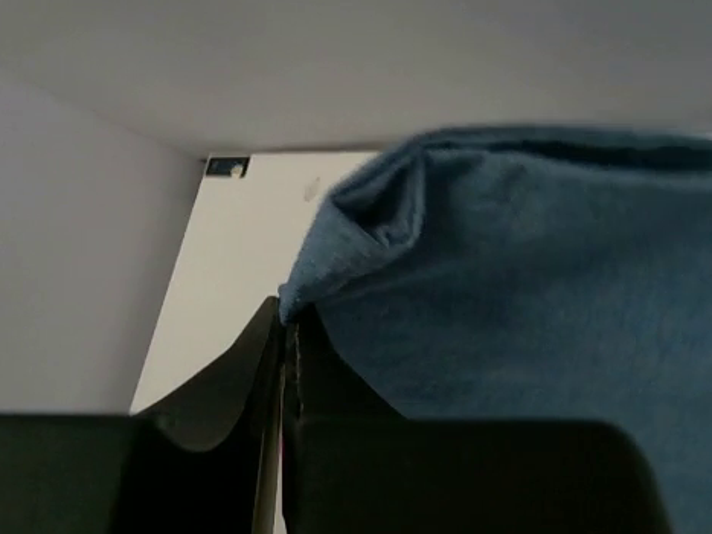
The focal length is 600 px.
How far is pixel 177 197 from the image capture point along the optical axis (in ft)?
3.213

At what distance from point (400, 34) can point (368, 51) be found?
0.045 m

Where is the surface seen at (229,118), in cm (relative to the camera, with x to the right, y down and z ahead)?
(-16.0, -18.8, 73.8)

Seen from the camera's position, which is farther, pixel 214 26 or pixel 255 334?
pixel 214 26

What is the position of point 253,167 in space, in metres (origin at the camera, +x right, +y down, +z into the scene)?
(-0.149, -0.145, 0.855)

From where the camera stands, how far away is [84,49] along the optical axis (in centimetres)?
62.1

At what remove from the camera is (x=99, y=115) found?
0.866m

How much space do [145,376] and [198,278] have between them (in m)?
0.174

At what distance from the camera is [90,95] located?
783 mm

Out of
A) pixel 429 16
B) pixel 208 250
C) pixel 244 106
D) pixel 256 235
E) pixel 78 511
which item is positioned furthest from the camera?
pixel 208 250

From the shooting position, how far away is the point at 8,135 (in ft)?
2.563

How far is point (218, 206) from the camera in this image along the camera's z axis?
88.8cm

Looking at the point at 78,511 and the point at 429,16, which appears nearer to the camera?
the point at 78,511

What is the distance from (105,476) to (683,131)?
1.796ft

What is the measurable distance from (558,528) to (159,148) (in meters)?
0.996

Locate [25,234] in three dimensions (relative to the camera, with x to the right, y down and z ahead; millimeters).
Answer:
(-469, -46, 812)

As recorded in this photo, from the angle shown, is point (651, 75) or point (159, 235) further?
point (159, 235)

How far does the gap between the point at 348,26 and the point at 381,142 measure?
245 millimetres

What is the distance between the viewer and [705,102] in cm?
43.9

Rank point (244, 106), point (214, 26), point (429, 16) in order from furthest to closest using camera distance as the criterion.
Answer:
point (244, 106)
point (214, 26)
point (429, 16)

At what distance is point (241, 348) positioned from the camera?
0.343ft

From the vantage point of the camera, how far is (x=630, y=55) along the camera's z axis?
402 mm

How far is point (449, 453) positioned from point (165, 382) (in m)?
0.883
